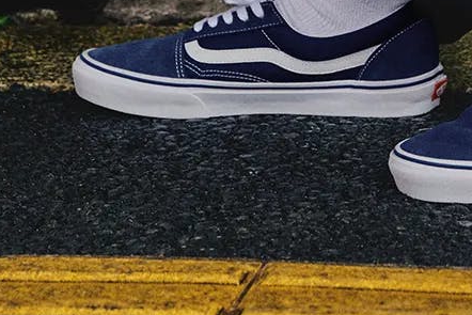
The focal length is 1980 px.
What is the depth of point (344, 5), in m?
1.54
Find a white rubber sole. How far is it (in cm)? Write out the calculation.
Location: (253, 94)
Edge pixels: (76, 90), (438, 100)
Apparent size = √((438 − 76)² + (100 − 90)²) = 362 px
True size ≈ 28.6 cm
Distance from the camera = focal length × true size / apparent size = 1980 × 28.6 / 362 = 156.4 cm
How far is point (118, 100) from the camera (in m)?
1.56
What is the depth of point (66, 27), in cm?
179.8
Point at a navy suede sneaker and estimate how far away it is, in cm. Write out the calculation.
Location: (267, 65)
Edge pixels: (73, 72), (438, 62)
Apparent size = √((438 − 73)² + (72 − 62)²) = 365 px
True size ≈ 28.9 cm
Distance from the camera = focal length × true size / apparent size = 1980 × 28.9 / 365 = 156.8 cm
